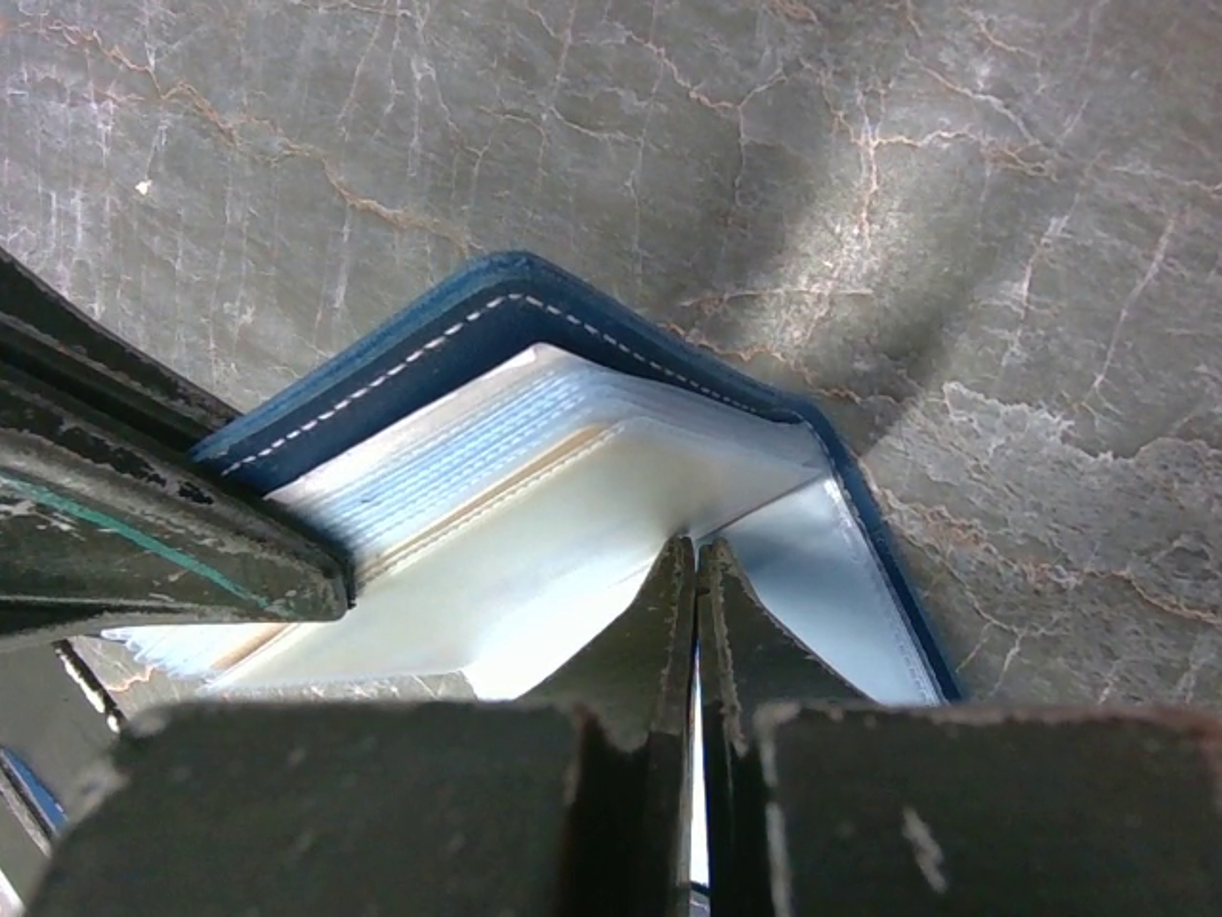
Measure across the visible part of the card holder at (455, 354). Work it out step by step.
Actual size: about 9.9 cm
Opposite edges: (206, 469), (863, 481)
Size in the image = sqrt((863 - 206)^2 + (481 - 469)^2) = 657 px
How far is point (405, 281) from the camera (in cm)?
18.6
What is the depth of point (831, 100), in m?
0.137
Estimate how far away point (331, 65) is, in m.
0.186
